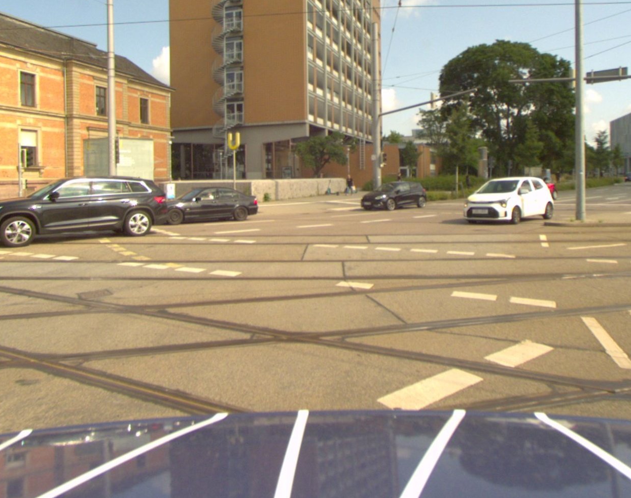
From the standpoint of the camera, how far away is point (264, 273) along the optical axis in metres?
8.11

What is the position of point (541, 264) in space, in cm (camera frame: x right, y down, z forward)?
(396, 23, 832)

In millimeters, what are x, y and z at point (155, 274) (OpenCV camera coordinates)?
(-2780, 426, 8088)

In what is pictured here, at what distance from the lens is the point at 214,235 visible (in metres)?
13.5

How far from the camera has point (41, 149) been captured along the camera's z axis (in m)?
32.6

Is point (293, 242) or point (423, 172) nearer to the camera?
point (293, 242)

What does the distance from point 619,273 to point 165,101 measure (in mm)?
45148

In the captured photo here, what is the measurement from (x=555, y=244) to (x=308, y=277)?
6.27 m

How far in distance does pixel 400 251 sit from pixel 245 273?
3.40 meters

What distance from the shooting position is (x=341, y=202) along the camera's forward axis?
27679mm

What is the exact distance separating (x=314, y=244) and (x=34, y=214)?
654 centimetres

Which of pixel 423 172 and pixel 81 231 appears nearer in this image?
pixel 81 231

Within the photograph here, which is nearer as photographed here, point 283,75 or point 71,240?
point 71,240

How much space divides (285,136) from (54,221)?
4222 centimetres

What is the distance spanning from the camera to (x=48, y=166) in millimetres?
33370

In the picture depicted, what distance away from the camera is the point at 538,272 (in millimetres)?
7671

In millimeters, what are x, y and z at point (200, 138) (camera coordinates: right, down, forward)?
(-14093, -13514, 54794)

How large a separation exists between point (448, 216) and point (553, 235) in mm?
7087

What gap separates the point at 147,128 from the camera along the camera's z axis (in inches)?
1689

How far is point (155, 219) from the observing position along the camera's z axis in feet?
41.2

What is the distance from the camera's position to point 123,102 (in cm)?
3873

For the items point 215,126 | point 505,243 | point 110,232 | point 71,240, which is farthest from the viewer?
point 215,126

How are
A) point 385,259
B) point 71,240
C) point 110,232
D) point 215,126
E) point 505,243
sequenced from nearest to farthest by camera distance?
point 385,259, point 505,243, point 110,232, point 71,240, point 215,126
